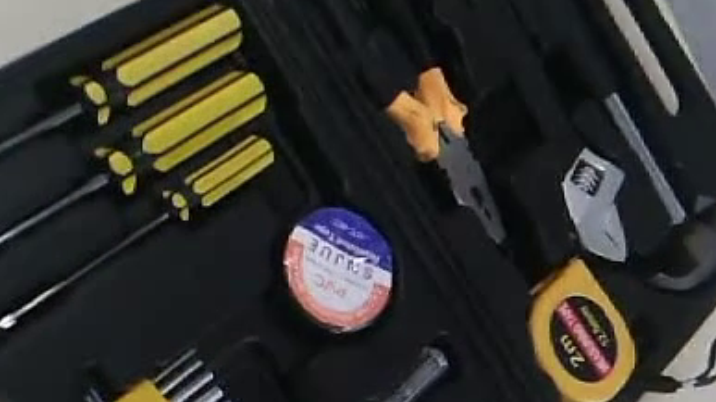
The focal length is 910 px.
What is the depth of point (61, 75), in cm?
33.7
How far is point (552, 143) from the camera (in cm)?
45.3
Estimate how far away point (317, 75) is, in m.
0.39
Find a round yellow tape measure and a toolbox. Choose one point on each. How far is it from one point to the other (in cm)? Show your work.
Round yellow tape measure: pixel (581, 336), depth ≈ 43.1 cm
Toolbox: pixel (400, 188), depth ≈ 39.6 cm
Gap across the image ≈ 11.2 cm
Depth gap = 43.1 - 39.6 = 3.5 cm
Straight-line distance = √(gap across the image² + depth gap²) = √(11.2² + 3.5²) = 11.7 cm
